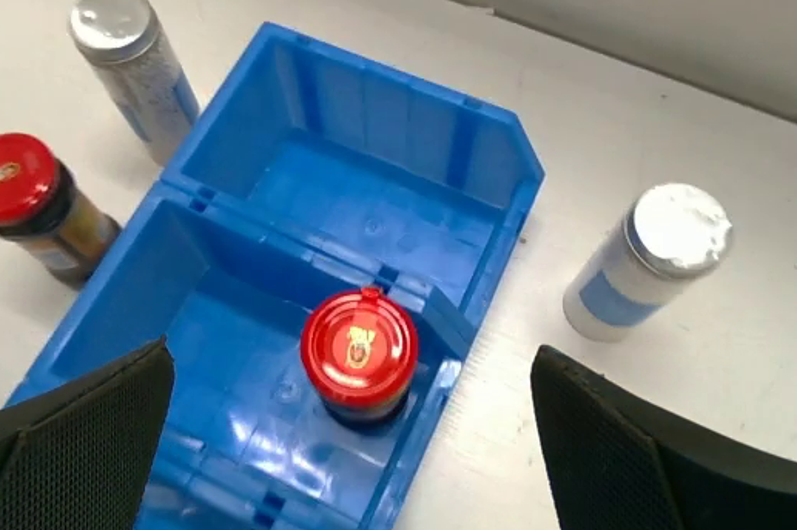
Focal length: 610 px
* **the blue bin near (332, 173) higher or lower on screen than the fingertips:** higher
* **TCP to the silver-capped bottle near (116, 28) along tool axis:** 31.5 cm
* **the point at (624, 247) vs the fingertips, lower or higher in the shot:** higher
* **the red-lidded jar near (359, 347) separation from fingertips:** 18.8 cm
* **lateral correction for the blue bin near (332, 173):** left
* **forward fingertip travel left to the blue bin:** 33.7 cm
